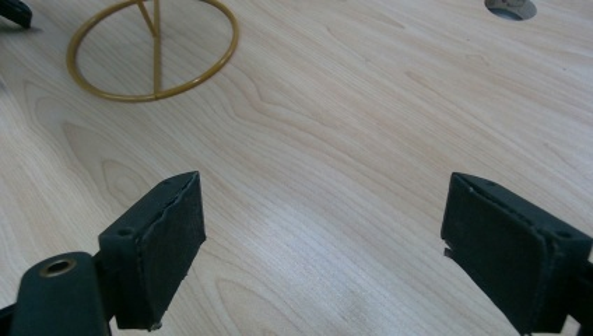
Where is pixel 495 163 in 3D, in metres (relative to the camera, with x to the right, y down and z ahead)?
(0.142, -0.003, 0.215)

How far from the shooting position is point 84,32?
29.7 centimetres

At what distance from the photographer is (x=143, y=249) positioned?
0.063 meters

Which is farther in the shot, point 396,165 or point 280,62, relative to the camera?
point 280,62

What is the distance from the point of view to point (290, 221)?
0.643ft

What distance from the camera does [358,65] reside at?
10.61 inches

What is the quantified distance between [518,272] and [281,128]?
0.186 m

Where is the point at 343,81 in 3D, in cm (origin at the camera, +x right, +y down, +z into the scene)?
(4.0, -7.3, 25.9)

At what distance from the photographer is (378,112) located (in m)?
0.241

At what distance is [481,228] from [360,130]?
159 millimetres

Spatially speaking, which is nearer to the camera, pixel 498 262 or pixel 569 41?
pixel 498 262

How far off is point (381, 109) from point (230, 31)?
0.168 metres

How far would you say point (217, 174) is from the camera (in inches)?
8.45

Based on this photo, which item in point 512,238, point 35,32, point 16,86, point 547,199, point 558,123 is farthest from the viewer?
point 35,32

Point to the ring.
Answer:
[153, 48]

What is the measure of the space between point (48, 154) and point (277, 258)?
7.48 inches

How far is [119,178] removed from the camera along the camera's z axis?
0.214 m

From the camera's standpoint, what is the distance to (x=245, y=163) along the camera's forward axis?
21.9 cm
